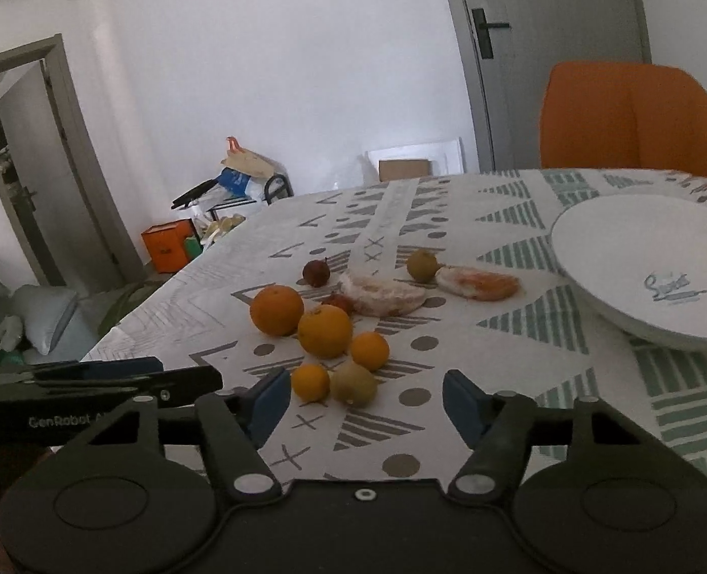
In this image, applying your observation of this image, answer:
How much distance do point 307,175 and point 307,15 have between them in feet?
2.752

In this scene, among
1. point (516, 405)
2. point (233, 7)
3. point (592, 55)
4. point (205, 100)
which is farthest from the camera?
point (205, 100)

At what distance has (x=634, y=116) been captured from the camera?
55.2 cm

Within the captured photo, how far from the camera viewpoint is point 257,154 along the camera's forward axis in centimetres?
192.2

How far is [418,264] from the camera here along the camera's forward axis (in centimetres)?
30.5

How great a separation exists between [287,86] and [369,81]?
0.421 m

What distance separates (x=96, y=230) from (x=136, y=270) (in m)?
0.455

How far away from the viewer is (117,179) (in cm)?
221.9

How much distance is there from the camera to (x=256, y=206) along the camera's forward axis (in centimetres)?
183.3

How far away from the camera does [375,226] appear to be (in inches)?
16.51

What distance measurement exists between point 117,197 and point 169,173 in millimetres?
497

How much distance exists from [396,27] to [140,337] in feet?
5.249

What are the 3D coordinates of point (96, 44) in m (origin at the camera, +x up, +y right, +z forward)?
(1.669, -1.801, 1.747)

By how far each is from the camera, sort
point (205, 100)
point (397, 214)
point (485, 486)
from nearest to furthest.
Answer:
point (485, 486) → point (397, 214) → point (205, 100)

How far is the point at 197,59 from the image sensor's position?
168.4cm

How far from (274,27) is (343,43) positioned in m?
0.370

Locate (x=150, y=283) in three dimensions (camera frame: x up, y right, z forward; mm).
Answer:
(26, -1448, 2420)

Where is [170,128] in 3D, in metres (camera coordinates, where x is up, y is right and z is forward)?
(0.966, -1.132, 1.985)

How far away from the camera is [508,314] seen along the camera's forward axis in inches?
9.69

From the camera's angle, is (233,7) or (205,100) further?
(205,100)

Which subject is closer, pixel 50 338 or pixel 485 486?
pixel 485 486

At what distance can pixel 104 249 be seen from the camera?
2.427 m

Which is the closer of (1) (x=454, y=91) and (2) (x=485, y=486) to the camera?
(2) (x=485, y=486)
